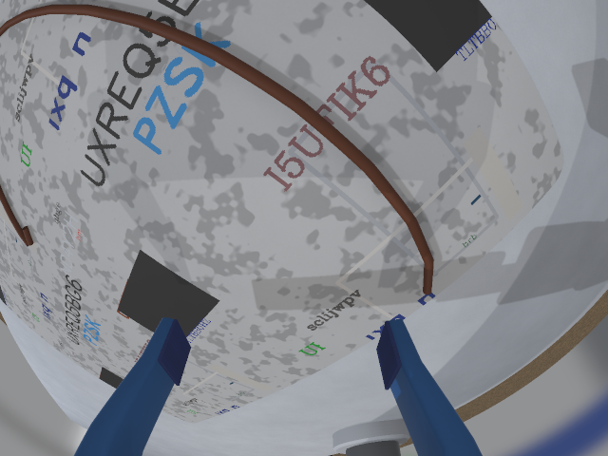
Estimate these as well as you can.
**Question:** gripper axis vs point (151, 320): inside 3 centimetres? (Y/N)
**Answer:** N

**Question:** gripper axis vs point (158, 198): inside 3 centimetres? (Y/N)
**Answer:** N

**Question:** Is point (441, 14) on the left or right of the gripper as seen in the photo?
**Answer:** Looks like right.

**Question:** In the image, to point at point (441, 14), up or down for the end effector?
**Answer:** The gripper should go up.

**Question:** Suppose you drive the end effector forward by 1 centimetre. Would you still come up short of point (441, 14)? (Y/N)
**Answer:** Y

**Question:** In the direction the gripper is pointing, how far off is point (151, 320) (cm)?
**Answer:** 2.4 centimetres forward.

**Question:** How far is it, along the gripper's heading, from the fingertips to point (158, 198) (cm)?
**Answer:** 2.3 centimetres from the fingertips.

